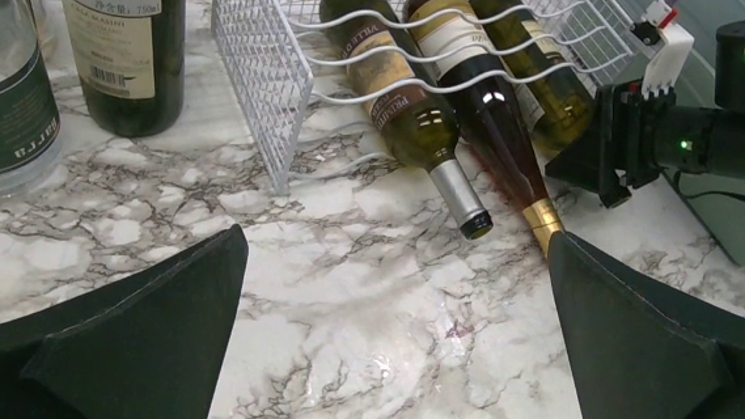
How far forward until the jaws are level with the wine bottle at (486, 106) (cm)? 30.1cm
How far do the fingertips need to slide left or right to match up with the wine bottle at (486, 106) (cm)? 7.4cm to the right
